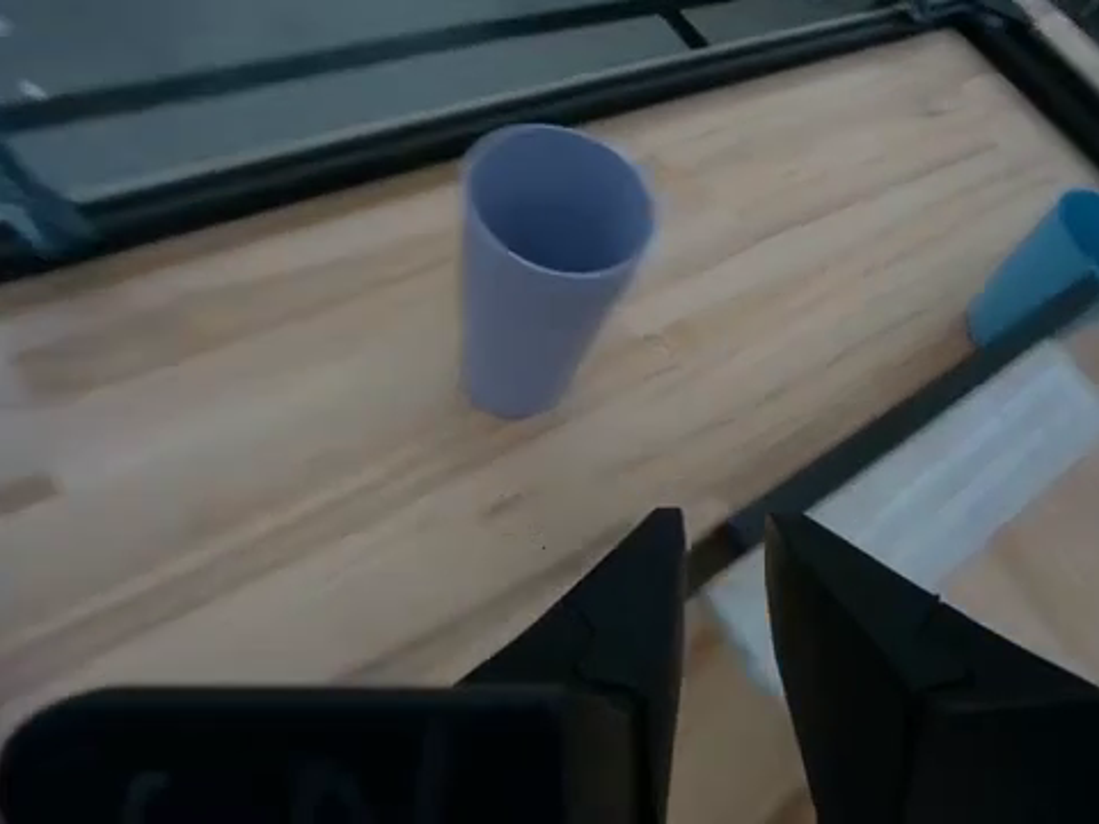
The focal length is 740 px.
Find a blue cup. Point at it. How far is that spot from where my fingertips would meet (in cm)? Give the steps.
Where the fingertips would meet: pixel (728, 549), depth ~ 11.0 cm
Blue cup: pixel (555, 195), depth ~ 32.3 cm
Ahead = object depth - fingertip depth = 32.3 - 11.0 = 21.3 cm
Right of the fingertips ~ -5.6 cm
Down from the fingertips ~ -11.7 cm
Distance = sqrt(ahead**2 + right**2 + down**2) = sqrt(21.3**2 + (-5.6)**2 + (-11.7)**2) = 24.9 cm
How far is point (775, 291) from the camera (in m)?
0.479
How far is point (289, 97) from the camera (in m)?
1.510
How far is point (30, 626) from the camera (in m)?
0.279
